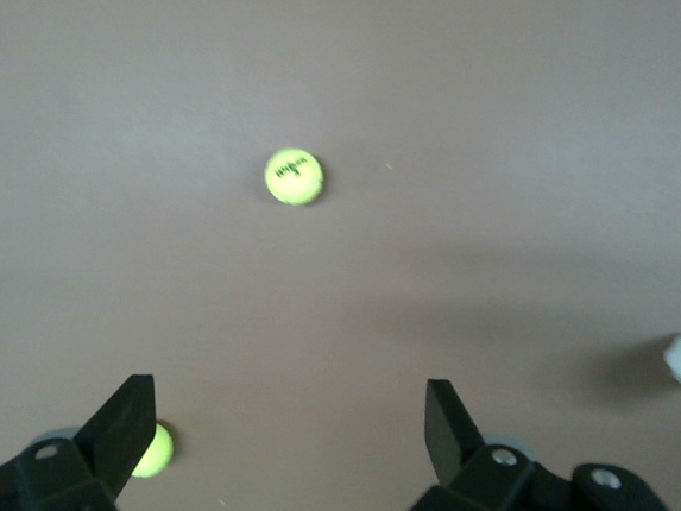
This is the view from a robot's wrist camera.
Query: Camera distance of the tennis ball at pixel x=294, y=171 in mm?
Result: 550
Query: What vertical offset, in the gripper frame, lies between the tennis ball at pixel x=294, y=171 and the gripper's approach axis in mm?
Result: 98 up
